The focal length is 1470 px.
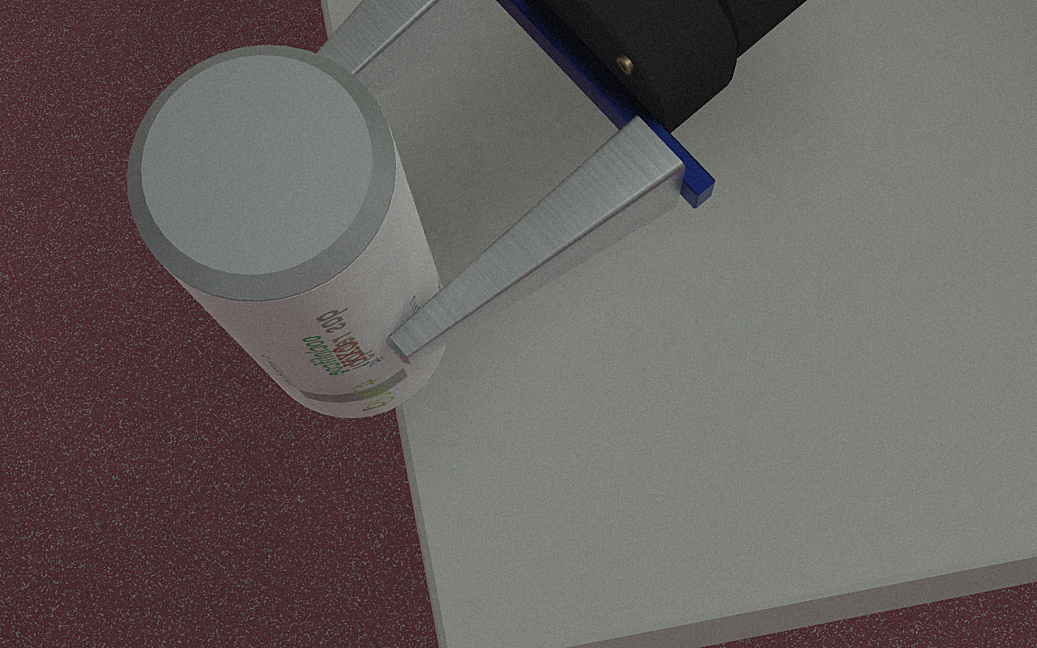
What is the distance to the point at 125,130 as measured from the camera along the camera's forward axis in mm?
1641

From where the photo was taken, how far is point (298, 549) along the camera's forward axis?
1.369 metres

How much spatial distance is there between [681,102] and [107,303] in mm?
1256

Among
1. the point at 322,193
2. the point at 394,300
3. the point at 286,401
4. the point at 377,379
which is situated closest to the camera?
the point at 322,193

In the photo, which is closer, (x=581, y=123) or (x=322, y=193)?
(x=322, y=193)

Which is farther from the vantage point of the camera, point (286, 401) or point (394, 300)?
point (286, 401)

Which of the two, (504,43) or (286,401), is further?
(286,401)

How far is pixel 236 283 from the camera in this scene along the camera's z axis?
0.280 metres

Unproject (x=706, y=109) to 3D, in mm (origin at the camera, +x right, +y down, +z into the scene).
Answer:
(79, -89, 613)

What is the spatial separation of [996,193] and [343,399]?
1.071 feet

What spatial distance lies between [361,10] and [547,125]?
0.260 meters

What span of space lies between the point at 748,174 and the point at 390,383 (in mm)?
263

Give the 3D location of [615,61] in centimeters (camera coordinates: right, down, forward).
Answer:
(2.3, -6.2, 34.5)

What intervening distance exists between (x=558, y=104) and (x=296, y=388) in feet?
0.906

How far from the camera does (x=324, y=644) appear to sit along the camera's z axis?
132.0 centimetres

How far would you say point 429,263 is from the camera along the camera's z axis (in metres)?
0.354

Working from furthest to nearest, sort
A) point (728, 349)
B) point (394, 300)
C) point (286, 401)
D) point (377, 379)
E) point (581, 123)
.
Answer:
point (286, 401) > point (581, 123) > point (728, 349) > point (377, 379) > point (394, 300)

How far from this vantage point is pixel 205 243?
28.1cm

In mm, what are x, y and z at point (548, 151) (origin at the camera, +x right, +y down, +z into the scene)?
(12, -70, 600)

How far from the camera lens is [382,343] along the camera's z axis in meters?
0.342

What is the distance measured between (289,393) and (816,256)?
25.7 cm

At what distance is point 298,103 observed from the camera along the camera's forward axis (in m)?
0.287

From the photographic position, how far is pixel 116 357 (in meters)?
1.480
